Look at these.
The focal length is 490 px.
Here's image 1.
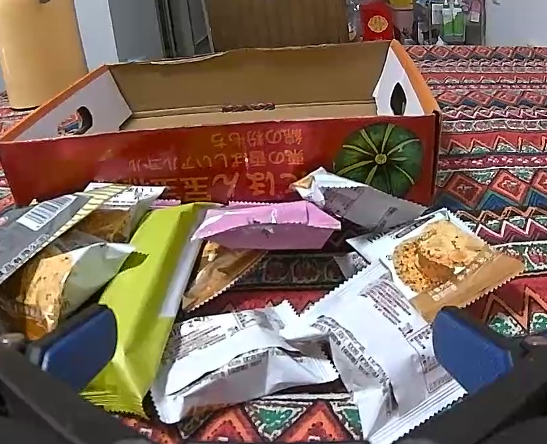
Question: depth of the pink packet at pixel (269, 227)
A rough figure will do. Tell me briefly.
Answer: Around 0.24 m.

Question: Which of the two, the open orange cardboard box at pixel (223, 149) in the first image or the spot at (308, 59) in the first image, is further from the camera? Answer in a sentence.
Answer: The spot at (308, 59) in the first image is further away.

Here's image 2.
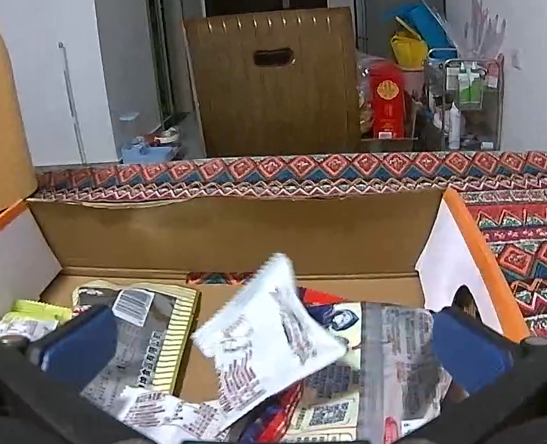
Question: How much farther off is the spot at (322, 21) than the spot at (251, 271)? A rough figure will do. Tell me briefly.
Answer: Around 0.69 m deeper.

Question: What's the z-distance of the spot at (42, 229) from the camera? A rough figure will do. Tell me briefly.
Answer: Looks like 0.36 m.

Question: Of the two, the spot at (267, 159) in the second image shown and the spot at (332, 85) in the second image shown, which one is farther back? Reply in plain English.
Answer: Looks like the spot at (332, 85) in the second image shown.

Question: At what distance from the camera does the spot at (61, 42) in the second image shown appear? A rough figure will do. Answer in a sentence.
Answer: That's 2.46 m.

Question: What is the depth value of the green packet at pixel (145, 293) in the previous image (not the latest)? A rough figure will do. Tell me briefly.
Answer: Roughly 0.22 m.

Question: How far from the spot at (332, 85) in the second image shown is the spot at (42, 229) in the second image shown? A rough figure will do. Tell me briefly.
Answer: ~0.84 m

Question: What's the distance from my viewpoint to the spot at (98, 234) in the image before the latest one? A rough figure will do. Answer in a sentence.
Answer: It's about 0.27 m away.

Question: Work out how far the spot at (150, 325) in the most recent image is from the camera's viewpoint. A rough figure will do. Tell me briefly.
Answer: 0.30 m, roughly.

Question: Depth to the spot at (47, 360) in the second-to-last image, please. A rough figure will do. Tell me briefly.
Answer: Roughly 0.09 m from the viewpoint.

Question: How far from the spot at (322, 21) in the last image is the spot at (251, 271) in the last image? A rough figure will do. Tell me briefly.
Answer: ~0.86 m

